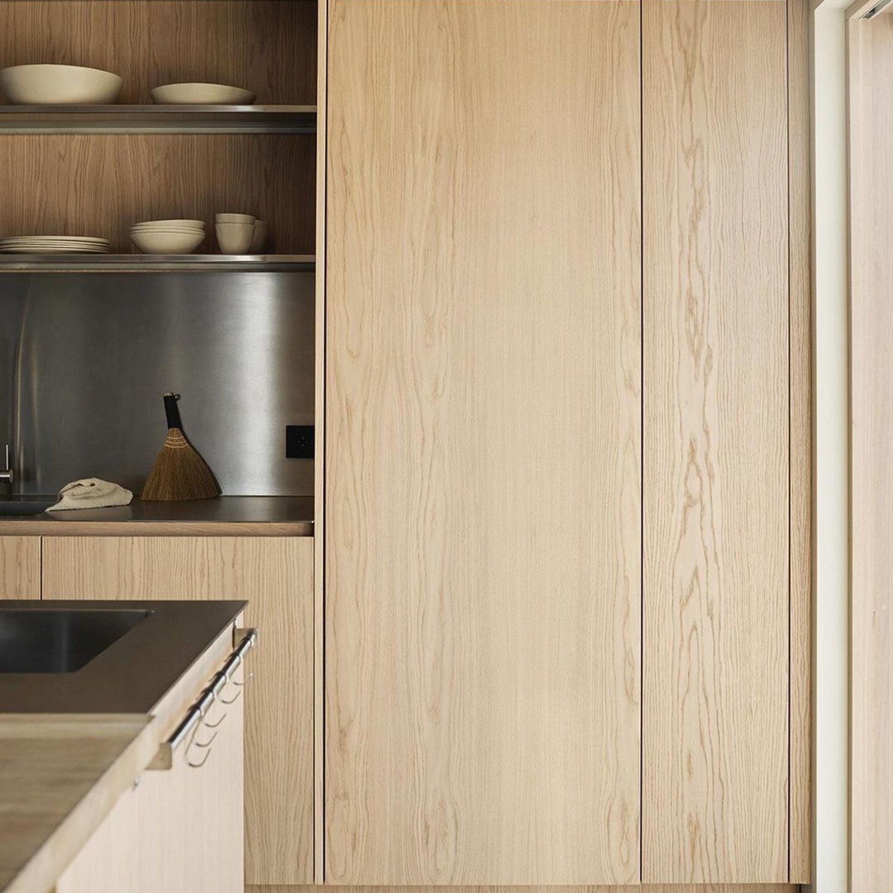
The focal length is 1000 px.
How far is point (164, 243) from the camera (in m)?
2.488
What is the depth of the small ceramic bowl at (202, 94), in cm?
245.7
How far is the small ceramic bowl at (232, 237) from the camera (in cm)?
250.6
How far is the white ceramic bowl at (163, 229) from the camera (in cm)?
248.6
